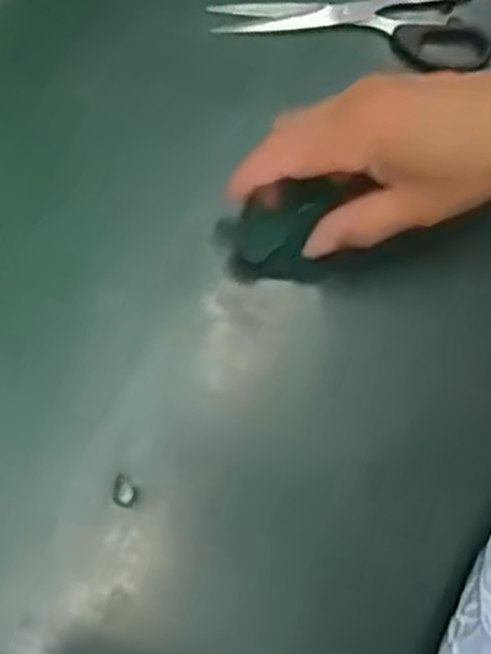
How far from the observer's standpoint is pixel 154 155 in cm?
48.9

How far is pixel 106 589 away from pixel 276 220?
0.612ft

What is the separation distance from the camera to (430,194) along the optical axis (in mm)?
394

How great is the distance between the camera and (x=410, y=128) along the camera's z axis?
0.394m

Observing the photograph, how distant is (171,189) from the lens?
48.7cm

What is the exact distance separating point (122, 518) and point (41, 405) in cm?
6.7

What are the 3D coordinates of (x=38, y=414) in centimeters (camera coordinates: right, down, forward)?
(-10.1, 4.2, 44.9)

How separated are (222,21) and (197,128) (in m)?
0.062

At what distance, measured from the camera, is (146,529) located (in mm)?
438

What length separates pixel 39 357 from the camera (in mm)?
455

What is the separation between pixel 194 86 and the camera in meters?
0.492

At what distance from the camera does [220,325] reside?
465 millimetres

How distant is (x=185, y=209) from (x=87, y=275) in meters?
0.064

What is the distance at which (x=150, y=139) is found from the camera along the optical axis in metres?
0.490

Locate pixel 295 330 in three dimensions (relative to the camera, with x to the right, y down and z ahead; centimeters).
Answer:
(2.5, 0.0, 46.6)

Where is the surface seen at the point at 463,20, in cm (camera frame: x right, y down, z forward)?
(12.1, -16.9, 49.1)
